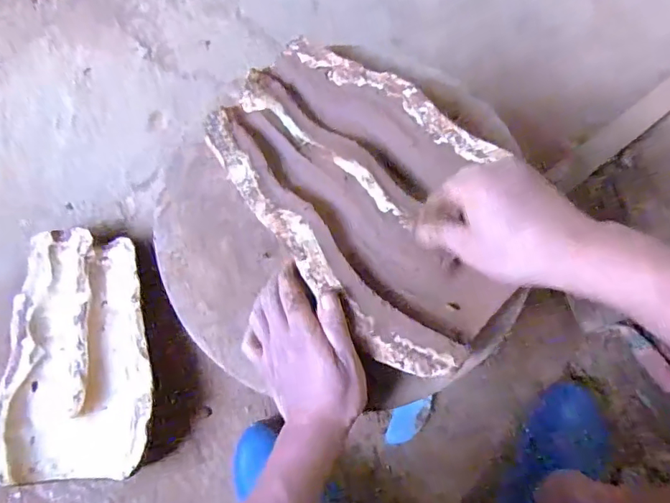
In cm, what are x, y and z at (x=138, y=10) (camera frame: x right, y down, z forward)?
(-36.0, -44.2, 89.2)

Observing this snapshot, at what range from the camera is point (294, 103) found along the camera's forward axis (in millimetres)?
502

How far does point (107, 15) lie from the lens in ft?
2.93

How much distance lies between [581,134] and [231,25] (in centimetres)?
65.3

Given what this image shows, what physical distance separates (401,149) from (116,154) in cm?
54.5

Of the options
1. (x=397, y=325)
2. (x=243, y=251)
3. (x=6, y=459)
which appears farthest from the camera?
(x=6, y=459)

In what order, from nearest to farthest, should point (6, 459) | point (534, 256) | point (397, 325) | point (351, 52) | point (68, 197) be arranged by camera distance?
point (534, 256) → point (397, 325) → point (351, 52) → point (6, 459) → point (68, 197)

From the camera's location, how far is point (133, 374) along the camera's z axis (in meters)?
0.69

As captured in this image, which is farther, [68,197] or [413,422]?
[68,197]

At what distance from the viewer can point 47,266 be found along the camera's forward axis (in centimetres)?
72.6

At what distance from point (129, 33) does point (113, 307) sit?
1.660ft

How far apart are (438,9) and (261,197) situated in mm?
641

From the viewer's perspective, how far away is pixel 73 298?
2.335 feet

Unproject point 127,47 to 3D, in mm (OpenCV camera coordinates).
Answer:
(-372, -367, 872)

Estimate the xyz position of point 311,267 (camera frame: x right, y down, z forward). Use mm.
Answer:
(-22, 15, 443)

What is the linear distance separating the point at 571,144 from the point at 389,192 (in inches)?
21.98

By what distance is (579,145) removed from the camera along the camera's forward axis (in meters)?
0.85

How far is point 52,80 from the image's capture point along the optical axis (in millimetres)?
854

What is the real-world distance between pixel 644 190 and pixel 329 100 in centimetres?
63.4

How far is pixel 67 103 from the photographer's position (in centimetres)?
84.4

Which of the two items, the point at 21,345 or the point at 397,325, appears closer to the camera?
the point at 397,325

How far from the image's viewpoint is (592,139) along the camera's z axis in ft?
2.77

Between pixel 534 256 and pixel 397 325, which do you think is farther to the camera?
pixel 397 325
